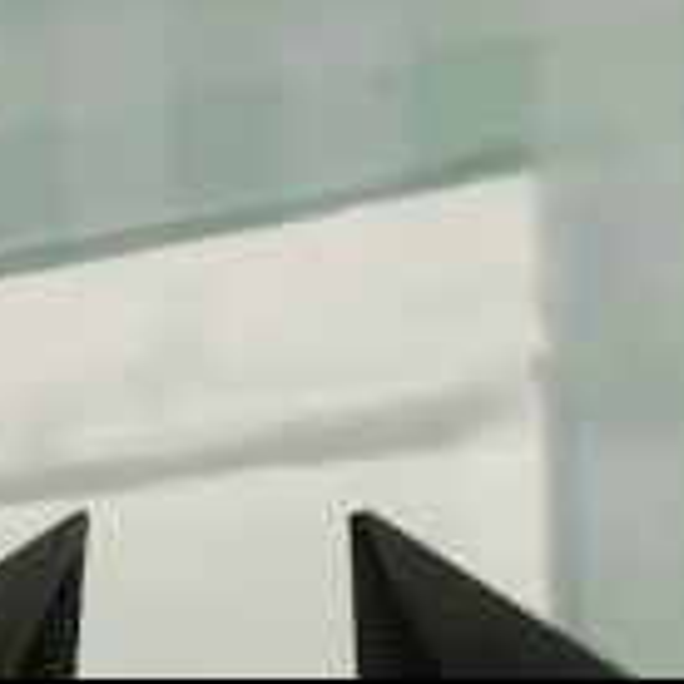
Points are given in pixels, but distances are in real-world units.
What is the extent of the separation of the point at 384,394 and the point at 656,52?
5.09 inches

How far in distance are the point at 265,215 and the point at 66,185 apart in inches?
3.06

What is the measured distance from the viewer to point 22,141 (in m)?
0.405

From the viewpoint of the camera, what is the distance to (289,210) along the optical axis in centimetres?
37.5

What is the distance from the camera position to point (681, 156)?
33.8 cm

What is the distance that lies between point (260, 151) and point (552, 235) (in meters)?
0.099

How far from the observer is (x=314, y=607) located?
0.375 m

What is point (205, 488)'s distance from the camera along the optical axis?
0.386 m

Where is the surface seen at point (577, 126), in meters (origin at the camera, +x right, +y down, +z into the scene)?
(0.069, -0.064, 0.347)

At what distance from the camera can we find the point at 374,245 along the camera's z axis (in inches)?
14.45

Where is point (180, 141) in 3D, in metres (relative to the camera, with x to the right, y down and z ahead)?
(-0.055, -0.069, 0.386)

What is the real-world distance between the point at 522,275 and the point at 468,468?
0.062 m

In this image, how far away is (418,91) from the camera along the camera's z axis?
36.1 cm

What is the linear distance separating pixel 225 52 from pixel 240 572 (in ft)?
0.577

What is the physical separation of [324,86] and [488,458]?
130 mm

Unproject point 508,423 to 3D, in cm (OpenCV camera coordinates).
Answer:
(5.0, 2.5, 35.5)

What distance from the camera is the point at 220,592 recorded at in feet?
1.265

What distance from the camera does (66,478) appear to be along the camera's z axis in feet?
1.321
